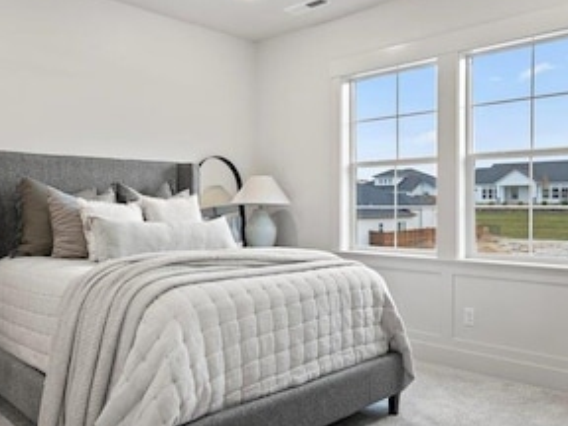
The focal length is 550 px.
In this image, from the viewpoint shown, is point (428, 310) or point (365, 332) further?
point (428, 310)

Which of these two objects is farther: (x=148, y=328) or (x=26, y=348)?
(x=26, y=348)

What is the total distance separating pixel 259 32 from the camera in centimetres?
498

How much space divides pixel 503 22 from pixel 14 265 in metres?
3.34

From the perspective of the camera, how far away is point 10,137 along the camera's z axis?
3550 millimetres

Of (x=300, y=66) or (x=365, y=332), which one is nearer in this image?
(x=365, y=332)

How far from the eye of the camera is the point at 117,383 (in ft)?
6.35

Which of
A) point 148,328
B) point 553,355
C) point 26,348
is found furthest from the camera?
point 553,355

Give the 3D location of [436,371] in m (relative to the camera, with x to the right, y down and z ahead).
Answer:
(1.01, 1.06, 3.79)

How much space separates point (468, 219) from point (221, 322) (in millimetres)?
2415

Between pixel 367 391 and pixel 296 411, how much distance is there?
20.3 inches

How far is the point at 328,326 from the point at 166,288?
85 cm

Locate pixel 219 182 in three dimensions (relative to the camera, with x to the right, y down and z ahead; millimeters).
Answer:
(-586, -274, 4920)

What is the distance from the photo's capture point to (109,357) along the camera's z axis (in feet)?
6.57

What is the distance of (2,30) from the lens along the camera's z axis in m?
3.50

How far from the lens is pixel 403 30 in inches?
164

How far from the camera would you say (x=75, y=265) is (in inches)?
112

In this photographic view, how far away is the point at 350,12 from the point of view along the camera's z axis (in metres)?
4.46

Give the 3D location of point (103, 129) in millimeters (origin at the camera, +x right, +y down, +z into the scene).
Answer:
(-1356, -626, 4055)

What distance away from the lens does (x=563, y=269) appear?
344 cm

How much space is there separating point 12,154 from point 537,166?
3.35 metres

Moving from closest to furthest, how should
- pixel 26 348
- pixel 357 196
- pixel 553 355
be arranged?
pixel 26 348 < pixel 553 355 < pixel 357 196

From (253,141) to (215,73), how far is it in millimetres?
722
